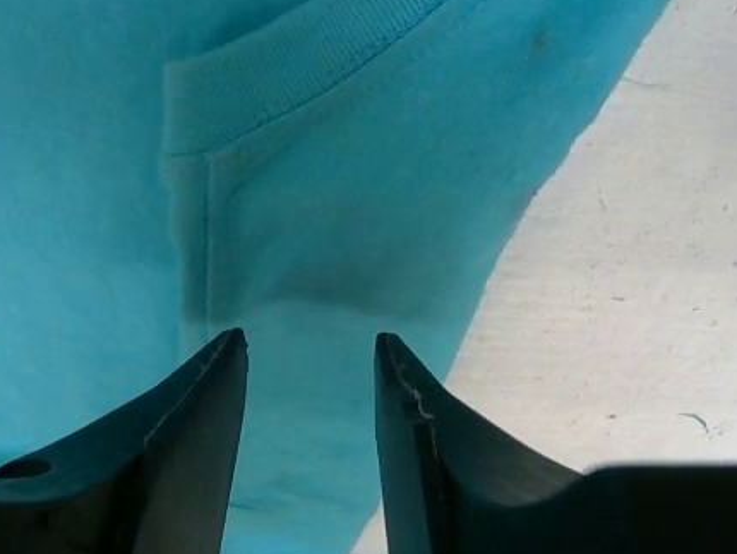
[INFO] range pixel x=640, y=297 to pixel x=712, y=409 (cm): 5.3
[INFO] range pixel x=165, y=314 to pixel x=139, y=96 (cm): 5.9
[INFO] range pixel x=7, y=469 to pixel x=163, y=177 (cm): 7.8
